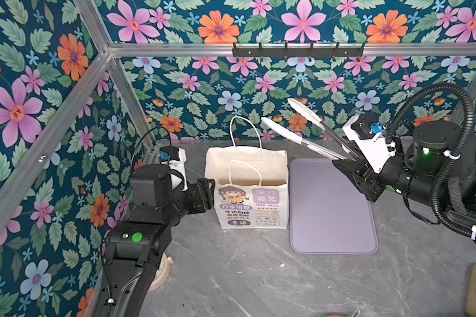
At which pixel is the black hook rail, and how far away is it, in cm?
(259, 51), 93.4 cm
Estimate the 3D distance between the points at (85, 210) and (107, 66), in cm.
44.1
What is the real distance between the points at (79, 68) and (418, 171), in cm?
91.6
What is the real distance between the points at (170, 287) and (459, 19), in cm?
114.3
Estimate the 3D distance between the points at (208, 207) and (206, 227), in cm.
38.6
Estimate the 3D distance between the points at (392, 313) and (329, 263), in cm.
21.1
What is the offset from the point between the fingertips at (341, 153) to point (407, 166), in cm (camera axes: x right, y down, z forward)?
7.8, 2.6, -11.7
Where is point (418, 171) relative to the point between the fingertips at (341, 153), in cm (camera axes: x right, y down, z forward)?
7.6, 3.3, -15.7
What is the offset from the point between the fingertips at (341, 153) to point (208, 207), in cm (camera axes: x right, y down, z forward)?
-26.7, 11.1, 6.5
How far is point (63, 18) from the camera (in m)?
0.79
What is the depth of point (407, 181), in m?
0.46
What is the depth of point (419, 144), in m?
0.40
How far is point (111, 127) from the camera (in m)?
1.03
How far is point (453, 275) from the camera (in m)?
0.89
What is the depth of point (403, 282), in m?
0.88
